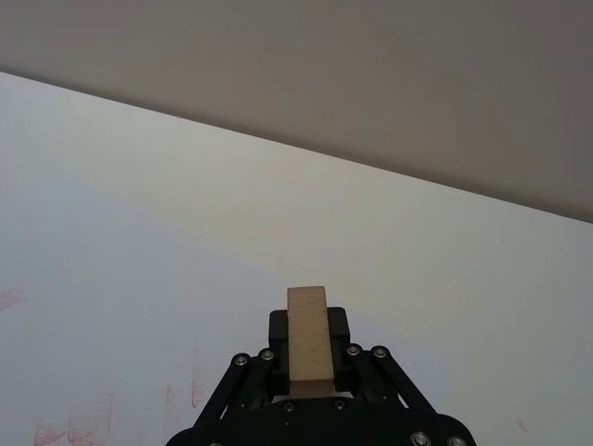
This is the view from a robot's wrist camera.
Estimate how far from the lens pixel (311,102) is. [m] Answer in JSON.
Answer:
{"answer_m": 0.323}
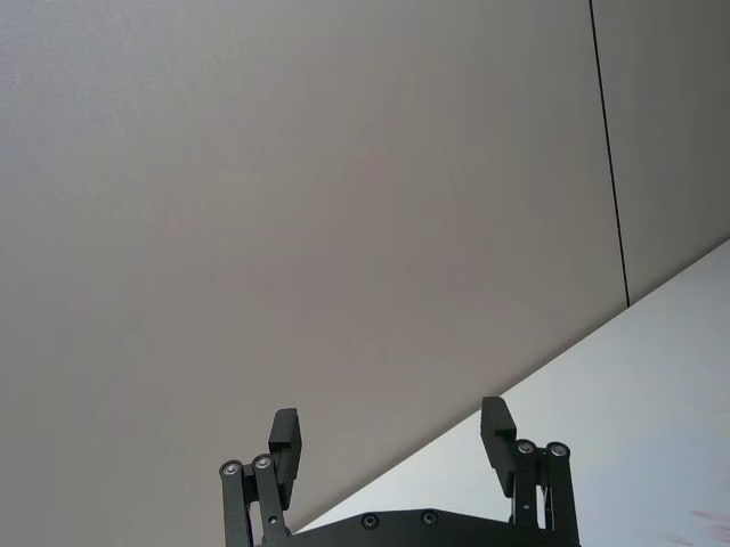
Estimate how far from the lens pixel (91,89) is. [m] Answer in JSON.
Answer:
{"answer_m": 0.316}
